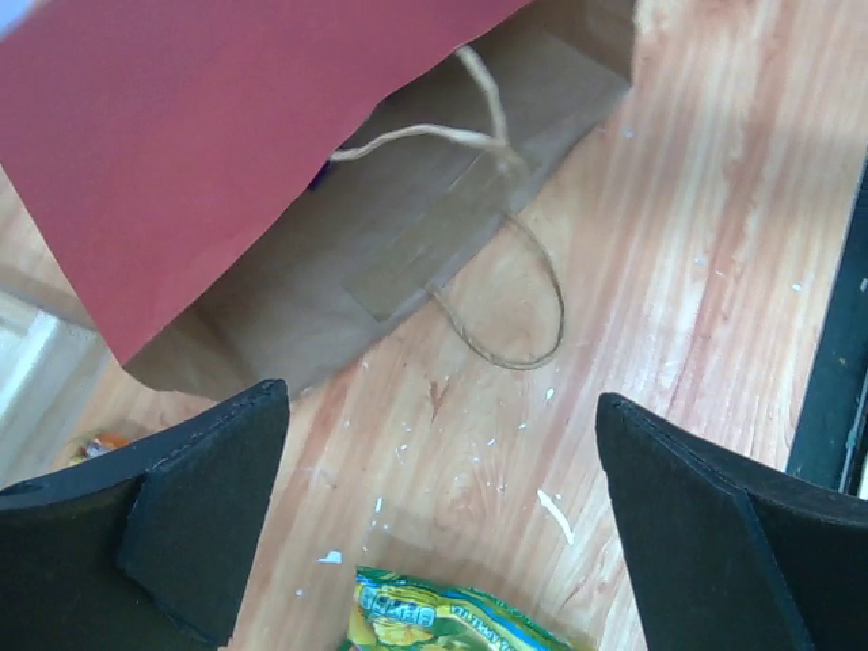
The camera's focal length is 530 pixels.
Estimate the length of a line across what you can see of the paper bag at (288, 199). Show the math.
Physical size ≈ 28.9 cm
Edges: (23, 199), (530, 199)
Apparent size = 530 − 23 = 507 px
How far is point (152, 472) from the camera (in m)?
0.08
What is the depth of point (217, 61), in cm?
25.2
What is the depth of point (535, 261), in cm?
35.2
